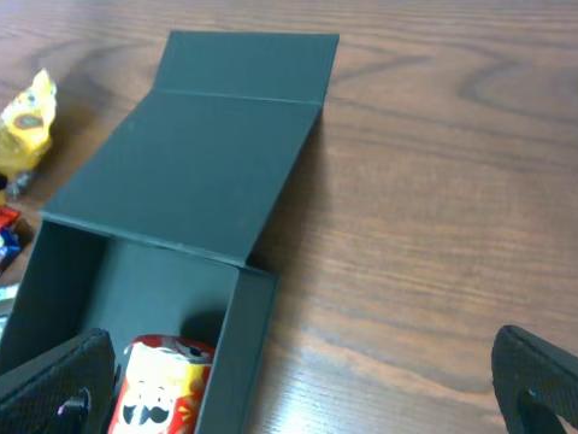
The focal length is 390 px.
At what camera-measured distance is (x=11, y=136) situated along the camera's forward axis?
0.428 metres

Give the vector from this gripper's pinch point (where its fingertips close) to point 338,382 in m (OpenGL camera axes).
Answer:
(0.038, -0.098, -0.217)

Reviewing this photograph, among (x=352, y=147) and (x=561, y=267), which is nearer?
(x=561, y=267)

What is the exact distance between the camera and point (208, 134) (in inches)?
14.53

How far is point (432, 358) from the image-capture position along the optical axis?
29.6 cm

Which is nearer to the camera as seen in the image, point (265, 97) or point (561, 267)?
point (561, 267)

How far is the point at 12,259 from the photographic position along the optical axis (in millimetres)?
440

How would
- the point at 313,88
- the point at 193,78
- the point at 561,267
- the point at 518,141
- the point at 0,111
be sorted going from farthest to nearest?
the point at 0,111 → the point at 193,78 → the point at 313,88 → the point at 518,141 → the point at 561,267

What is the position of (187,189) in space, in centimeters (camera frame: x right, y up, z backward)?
(-8.4, 2.3, -32.6)

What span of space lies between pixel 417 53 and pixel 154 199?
269 millimetres

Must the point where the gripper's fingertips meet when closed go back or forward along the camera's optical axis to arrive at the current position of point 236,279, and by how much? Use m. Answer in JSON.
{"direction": "forward", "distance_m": 0.182}

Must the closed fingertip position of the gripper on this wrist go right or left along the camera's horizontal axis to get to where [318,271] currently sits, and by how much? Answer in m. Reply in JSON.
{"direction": "right", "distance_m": 0.024}

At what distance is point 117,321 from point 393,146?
0.310 m

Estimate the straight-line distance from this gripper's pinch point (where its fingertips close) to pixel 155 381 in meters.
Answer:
0.230

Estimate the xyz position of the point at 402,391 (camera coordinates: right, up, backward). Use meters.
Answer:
(0.087, -0.134, -0.297)

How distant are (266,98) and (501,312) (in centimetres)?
28.1

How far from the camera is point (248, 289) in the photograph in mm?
297

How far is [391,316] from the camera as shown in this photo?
0.312m

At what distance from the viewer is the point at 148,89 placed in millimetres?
441

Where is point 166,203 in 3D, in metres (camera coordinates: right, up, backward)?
(-0.099, 0.011, -0.321)

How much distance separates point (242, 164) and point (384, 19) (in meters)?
0.202

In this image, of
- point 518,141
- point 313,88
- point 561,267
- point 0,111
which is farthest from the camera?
point 0,111

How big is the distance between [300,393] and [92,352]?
0.860ft

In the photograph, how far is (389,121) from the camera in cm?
35.0

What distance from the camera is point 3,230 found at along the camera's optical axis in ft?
1.428

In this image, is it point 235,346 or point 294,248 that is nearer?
point 235,346

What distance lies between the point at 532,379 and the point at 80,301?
41.4 centimetres
